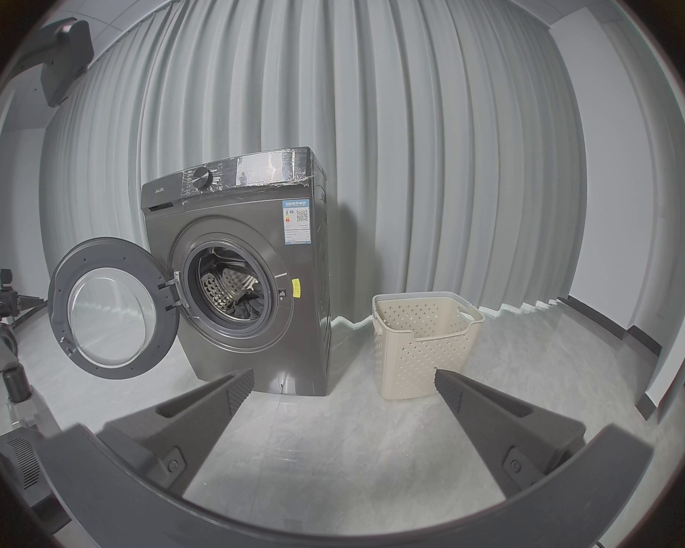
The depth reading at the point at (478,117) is 78 centimetres.
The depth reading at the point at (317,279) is 52 centimetres.
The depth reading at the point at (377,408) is 63 centimetres.
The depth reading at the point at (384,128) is 85 centimetres.
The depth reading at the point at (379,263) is 111 centimetres.
